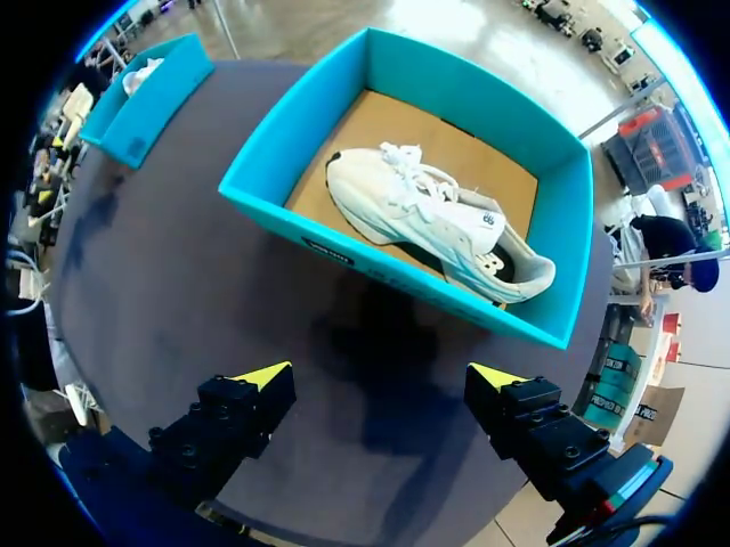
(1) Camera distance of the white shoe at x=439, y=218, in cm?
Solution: ~21.3 centimeters
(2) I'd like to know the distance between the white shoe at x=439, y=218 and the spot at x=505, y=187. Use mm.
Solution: ~221 millimeters
